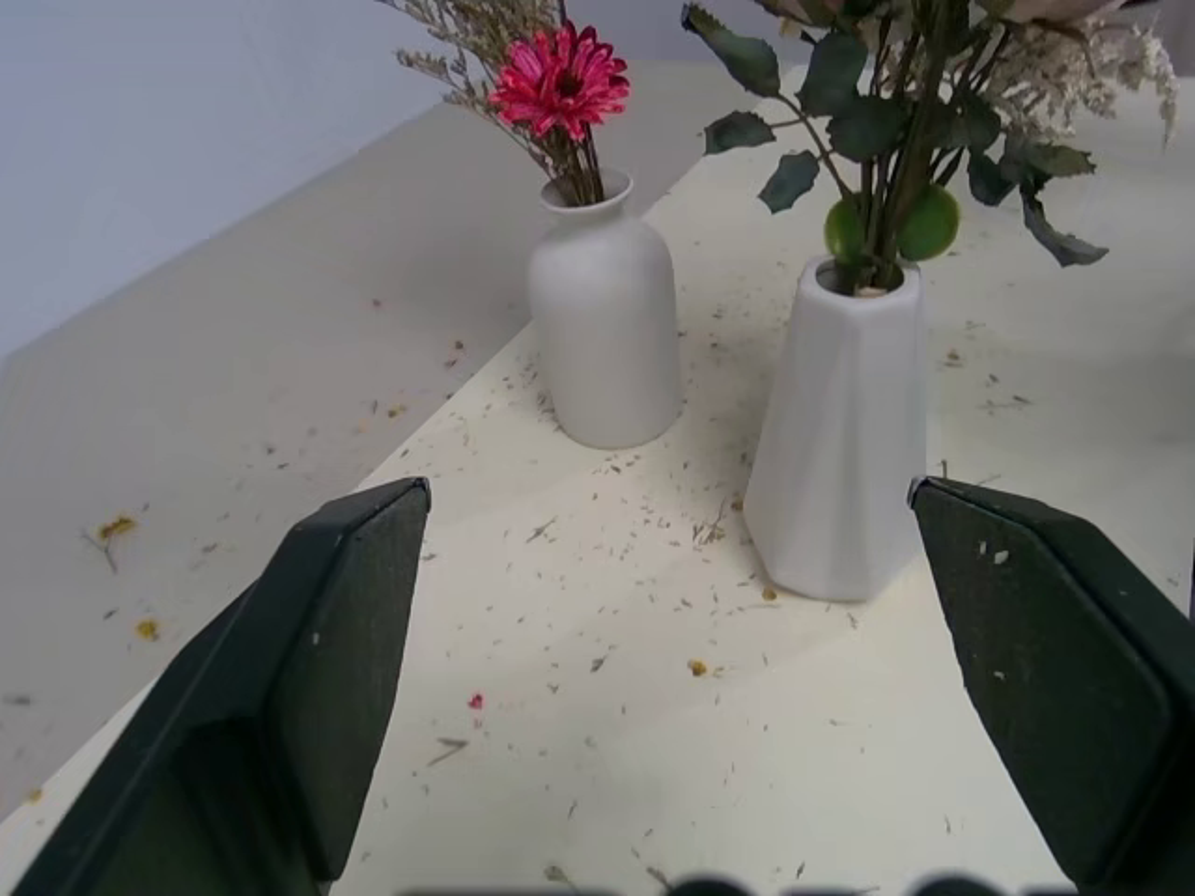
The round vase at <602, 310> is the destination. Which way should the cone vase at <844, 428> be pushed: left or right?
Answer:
left
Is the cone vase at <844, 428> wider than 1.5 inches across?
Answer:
yes
